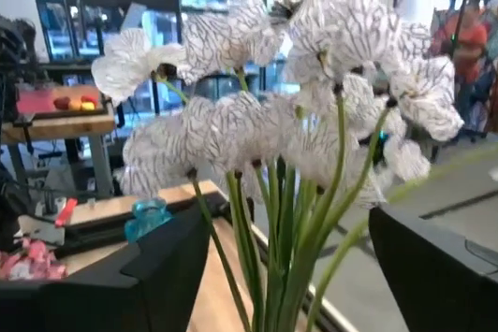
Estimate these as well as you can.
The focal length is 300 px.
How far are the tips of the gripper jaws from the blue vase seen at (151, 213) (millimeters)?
roughly 349 mm
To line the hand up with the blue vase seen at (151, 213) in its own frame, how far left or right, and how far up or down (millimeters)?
170 mm left and 150 mm down
